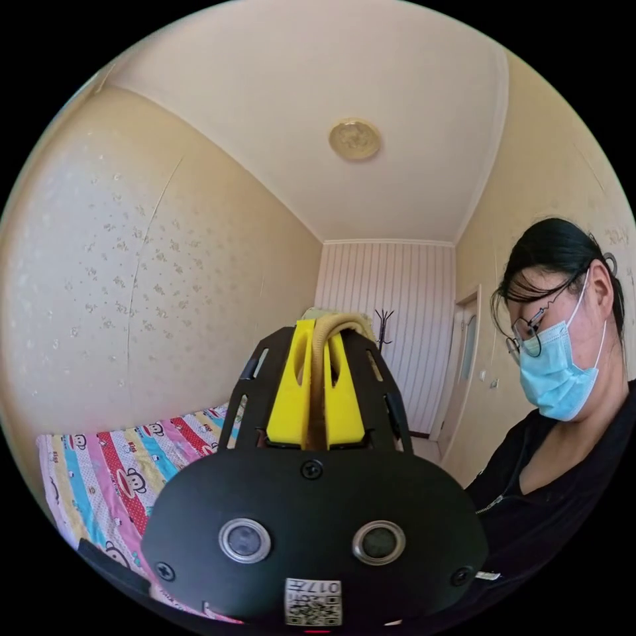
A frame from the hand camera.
Need the farther of the surface at [336, 469] and the surface at [155, 334] from the camera. -> the surface at [155, 334]
distance from camera to the surface at [175, 391]? No need to be exact. -> about 121cm
How far does the surface at [169, 381] lie from the point of view of this shot? No need to be exact. -> about 117cm
Where along the depth axis is the surface at [356, 477], counting from the camera? No need to be exact. -> about 4cm
How much further from the camera does the surface at [174, 399] appear to be than the surface at [298, 459]? No need to be exact. -> about 115cm
